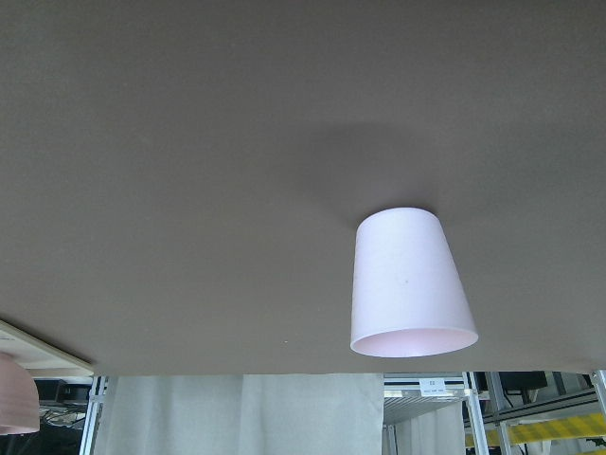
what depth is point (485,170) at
9.9 in.
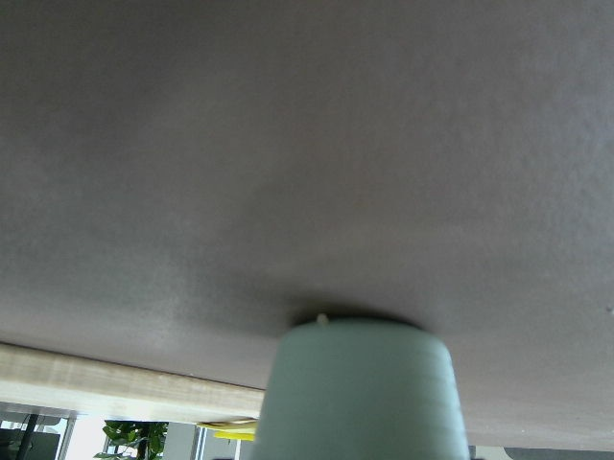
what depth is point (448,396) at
5.0 in.
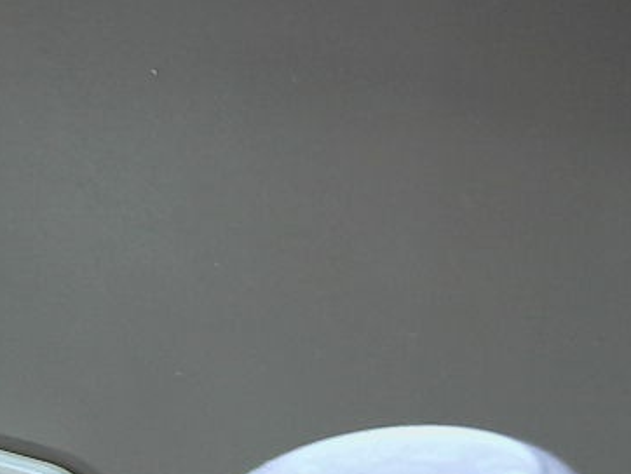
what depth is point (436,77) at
11.2 in.
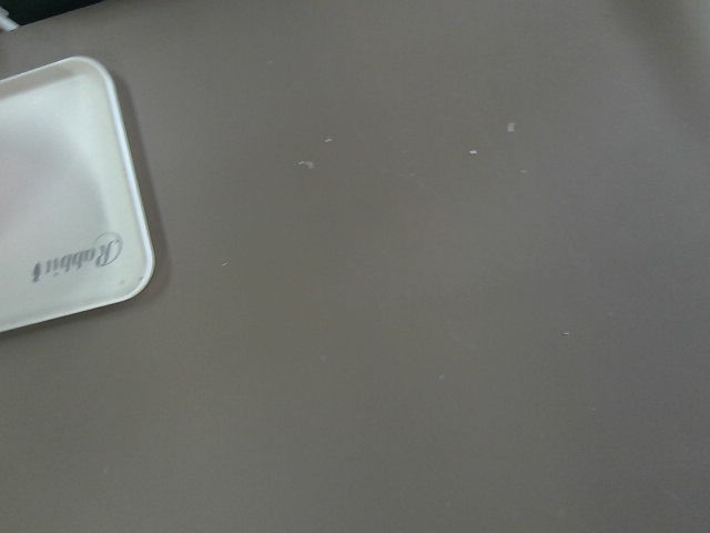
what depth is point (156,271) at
17.0 in.
